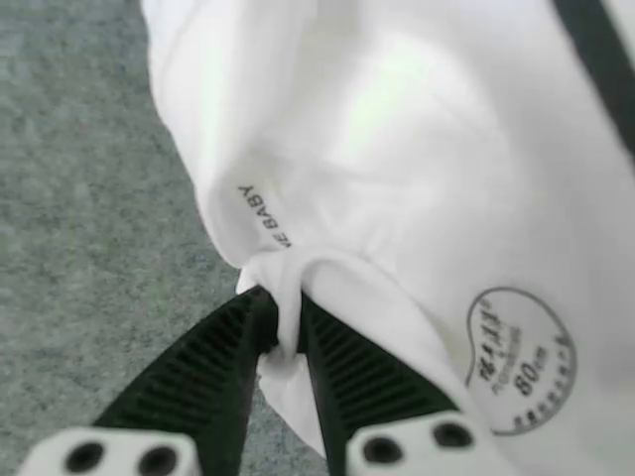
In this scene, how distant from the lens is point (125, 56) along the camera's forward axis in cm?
9.4

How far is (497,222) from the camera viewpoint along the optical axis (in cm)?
10.7

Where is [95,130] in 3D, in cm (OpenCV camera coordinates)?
(-4.8, -2.3, 10.1)

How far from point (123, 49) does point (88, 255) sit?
0.051 meters

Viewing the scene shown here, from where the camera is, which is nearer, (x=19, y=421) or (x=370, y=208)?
(x=370, y=208)

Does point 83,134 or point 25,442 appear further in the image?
point 25,442

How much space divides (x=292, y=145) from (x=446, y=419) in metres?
0.069

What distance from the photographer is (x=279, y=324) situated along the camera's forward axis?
0.119m

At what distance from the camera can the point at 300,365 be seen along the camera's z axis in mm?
123

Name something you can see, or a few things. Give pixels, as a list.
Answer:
- white shirt [397, 130]

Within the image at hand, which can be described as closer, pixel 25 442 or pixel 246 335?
pixel 246 335

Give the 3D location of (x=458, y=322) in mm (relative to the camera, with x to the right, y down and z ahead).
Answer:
(37, 23, 115)

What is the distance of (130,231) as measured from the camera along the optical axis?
0.110m

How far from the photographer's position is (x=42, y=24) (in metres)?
0.092

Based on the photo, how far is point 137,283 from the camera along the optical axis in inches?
4.57

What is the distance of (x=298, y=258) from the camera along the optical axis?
4.61 inches

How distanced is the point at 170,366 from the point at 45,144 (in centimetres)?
5.8

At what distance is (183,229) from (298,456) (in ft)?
0.264
